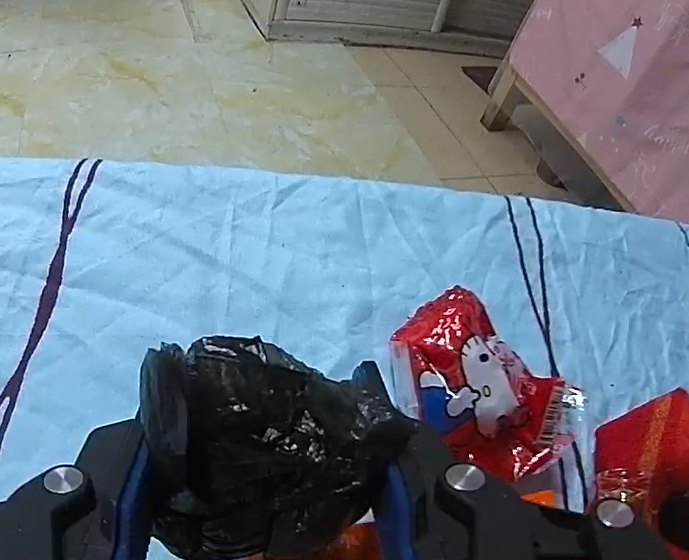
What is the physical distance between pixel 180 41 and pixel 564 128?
53.28 inches

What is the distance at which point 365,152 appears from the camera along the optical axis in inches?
59.46

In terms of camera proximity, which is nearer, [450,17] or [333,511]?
[333,511]

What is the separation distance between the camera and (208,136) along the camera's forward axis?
137.8 centimetres

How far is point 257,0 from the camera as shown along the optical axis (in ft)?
5.913

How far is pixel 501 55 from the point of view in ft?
7.438

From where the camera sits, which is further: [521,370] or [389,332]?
[389,332]

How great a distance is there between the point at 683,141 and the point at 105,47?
1.852m

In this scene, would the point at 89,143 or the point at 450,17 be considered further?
the point at 450,17

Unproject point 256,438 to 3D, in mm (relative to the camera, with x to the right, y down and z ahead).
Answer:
(-15, 28, 88)

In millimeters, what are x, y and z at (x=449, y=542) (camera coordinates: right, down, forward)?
(18, 41, 73)

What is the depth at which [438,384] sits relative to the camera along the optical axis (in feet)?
0.509

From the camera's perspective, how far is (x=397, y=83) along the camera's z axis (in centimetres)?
182.4

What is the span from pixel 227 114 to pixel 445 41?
1173mm

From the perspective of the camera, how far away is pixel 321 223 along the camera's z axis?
0.216 meters

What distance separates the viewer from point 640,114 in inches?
48.60

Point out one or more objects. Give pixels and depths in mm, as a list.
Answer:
- crumpled black plastic bag (259, 439): 88 mm
- table (174, 253): 186 mm
- red Hello Kitty wrapper (478, 381): 155 mm

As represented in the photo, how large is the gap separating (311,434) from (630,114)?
1.516 meters
